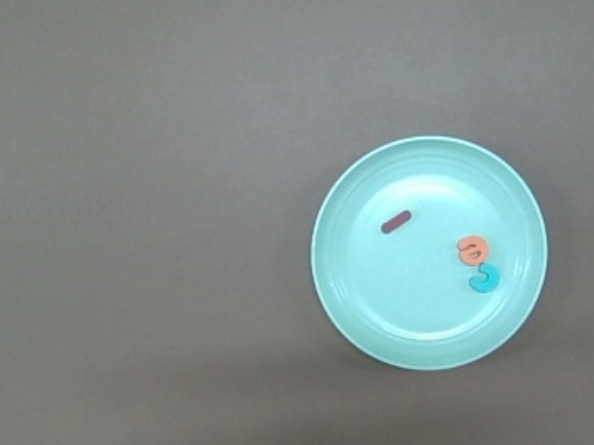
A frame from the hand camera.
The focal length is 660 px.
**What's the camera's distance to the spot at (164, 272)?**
~59.4 centimeters

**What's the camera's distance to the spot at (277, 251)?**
~58.2 centimeters

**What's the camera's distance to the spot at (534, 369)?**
~55.9 centimeters

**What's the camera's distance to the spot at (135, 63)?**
~59.2 centimeters

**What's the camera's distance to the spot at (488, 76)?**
~55.9 centimeters

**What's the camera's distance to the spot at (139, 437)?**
~60.1 centimeters

